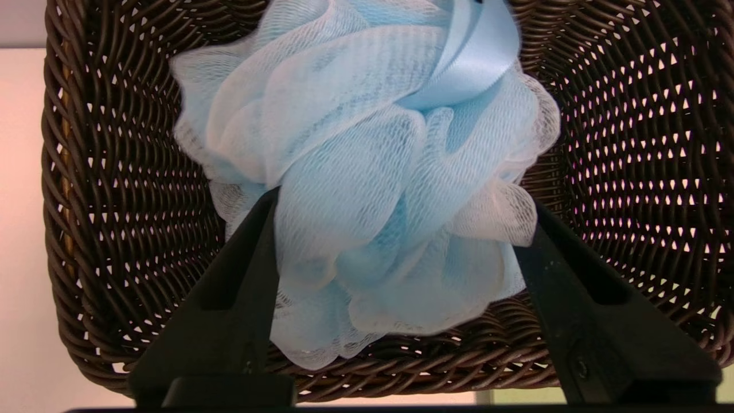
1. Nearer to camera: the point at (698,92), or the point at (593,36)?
The point at (698,92)
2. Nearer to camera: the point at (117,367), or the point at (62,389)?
The point at (117,367)
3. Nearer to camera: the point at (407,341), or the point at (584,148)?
The point at (407,341)
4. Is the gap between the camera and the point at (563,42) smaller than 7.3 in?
No
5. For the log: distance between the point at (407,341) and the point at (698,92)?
About 7.2 in
